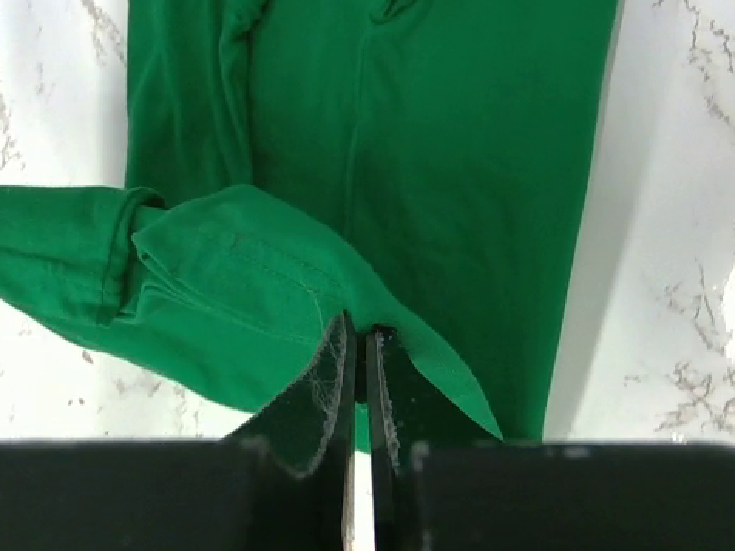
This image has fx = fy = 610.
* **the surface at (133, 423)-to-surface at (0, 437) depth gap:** 69 mm
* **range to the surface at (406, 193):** 255 mm
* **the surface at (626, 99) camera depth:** 217 mm
